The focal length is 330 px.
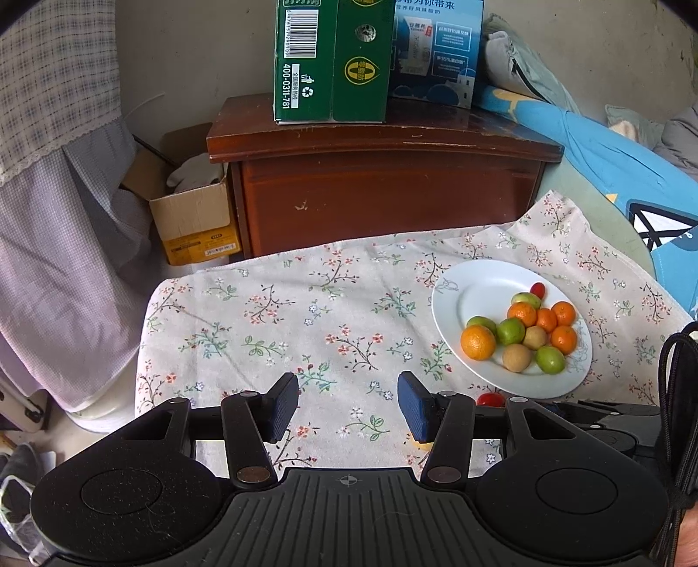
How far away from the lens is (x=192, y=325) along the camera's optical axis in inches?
12.28

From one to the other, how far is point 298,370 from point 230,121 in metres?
0.29

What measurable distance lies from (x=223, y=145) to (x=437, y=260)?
11.19 inches

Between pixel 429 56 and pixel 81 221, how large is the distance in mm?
612

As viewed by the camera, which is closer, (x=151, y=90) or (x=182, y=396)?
(x=182, y=396)

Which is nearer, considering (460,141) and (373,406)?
(373,406)

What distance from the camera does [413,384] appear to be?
0.13m

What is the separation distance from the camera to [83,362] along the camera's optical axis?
1.291 feet

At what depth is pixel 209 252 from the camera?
507 millimetres

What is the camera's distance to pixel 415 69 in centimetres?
47.1

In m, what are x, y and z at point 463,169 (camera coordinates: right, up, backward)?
(0.149, 0.174, -0.385)

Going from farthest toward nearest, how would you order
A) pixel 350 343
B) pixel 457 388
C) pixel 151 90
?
pixel 151 90
pixel 350 343
pixel 457 388

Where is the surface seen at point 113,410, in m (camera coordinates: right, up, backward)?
(-0.453, -0.208, -0.476)

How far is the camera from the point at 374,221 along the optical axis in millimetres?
410

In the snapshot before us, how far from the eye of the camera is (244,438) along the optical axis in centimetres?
7.5

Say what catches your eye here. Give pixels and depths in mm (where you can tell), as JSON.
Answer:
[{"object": "plate", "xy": [462, 288], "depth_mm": 365}, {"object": "loose red tomato", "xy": [488, 399]}]

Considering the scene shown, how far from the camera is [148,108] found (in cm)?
51.5

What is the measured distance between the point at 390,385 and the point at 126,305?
412mm
